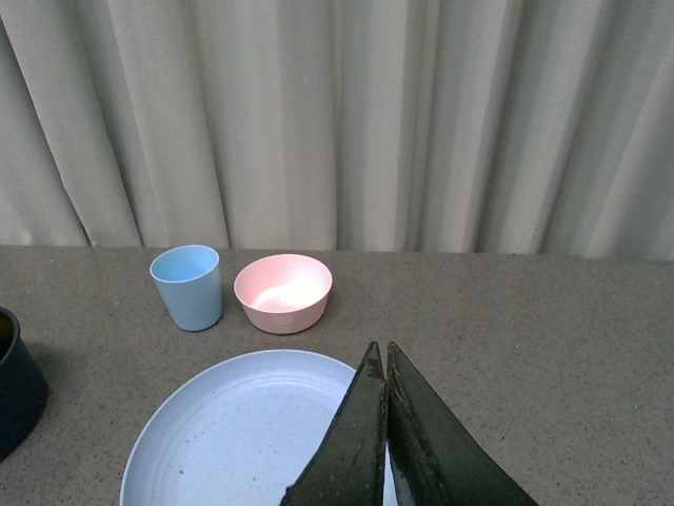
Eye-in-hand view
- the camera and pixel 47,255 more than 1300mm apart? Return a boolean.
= false
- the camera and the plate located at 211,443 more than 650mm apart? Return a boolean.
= false
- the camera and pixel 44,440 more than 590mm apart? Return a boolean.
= false
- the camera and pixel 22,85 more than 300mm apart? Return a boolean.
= true
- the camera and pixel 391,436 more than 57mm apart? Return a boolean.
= true
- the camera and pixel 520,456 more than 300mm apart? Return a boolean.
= true
